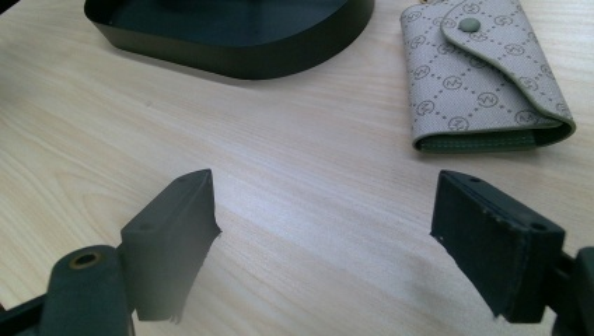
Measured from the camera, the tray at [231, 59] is 21 centimetres away.
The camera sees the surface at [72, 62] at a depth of 30 centimetres.
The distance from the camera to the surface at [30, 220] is 20 centimetres.
